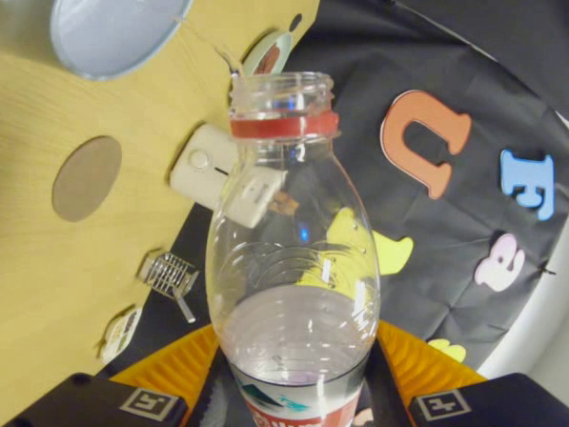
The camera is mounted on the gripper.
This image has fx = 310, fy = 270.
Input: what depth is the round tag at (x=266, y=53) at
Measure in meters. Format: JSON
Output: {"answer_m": 0.533}
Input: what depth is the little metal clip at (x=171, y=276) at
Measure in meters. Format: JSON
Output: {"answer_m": 0.611}
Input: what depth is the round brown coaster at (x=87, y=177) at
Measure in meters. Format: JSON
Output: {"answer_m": 0.309}
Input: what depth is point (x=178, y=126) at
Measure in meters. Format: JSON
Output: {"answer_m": 0.466}
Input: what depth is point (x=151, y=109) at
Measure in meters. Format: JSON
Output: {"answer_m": 0.364}
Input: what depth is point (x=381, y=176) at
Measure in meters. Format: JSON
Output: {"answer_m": 0.871}
